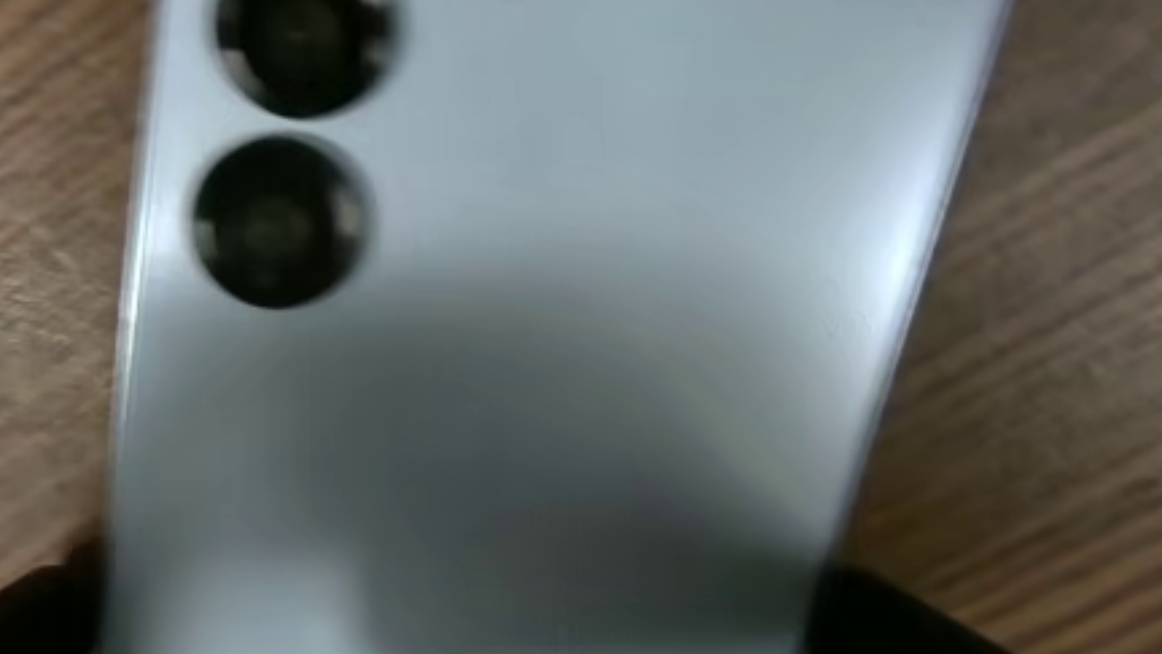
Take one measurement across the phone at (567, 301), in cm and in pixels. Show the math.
Actual size ≈ 7.4 cm
Edge pixels: (126, 276), (908, 322)
Size in pixels = √((908 - 126)² + (322 - 276)²) = 783 px
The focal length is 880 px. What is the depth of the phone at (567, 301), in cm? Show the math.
Depth = focal length × actual size / size in pixels = 880 × 7.4 / 783 = 8.3 cm
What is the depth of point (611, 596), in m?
0.09
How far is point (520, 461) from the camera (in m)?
0.08
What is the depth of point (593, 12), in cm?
7.5
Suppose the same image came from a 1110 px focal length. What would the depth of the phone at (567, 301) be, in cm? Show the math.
Depth = focal length × actual size / size in pixels = 1110 × 7.4 / 783 = 10.5 cm
